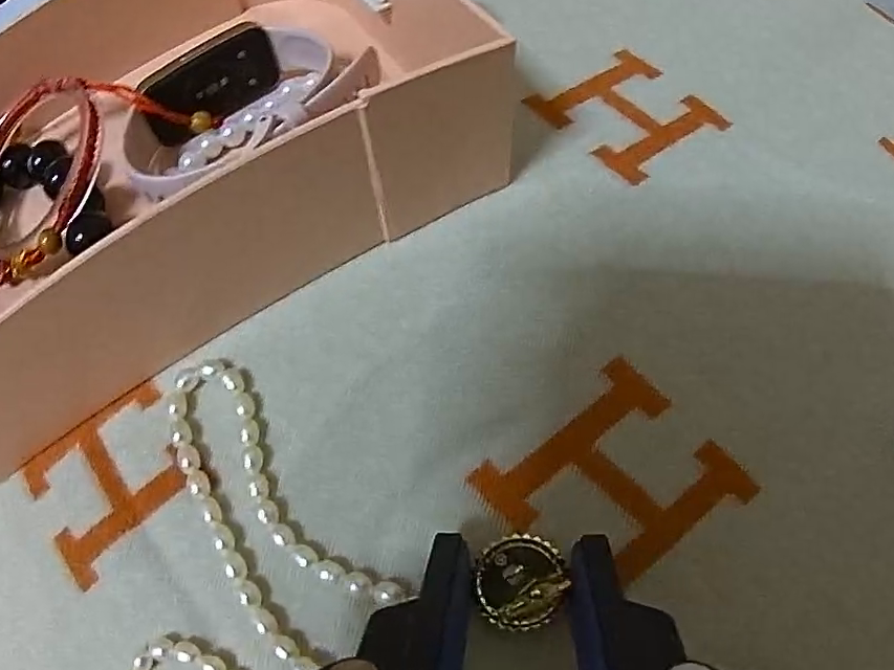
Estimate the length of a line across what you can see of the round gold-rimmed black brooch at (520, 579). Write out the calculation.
True size ≈ 2.0 cm
Endpoints: (520, 534), (520, 631)
Size in the image = 631 − 534 = 97 px
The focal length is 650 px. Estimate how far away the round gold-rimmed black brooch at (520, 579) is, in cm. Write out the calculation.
Distance from the camera = focal length × true size / size in the image = 650 × 2.0 / 97 = 13.4 cm
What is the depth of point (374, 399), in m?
0.141
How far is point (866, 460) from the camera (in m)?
0.139
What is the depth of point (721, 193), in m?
0.166
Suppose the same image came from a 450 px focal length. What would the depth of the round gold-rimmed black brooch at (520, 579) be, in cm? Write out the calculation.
Distance from the camera = focal length × true size / size in the image = 450 × 2.0 / 97 = 9.3 cm
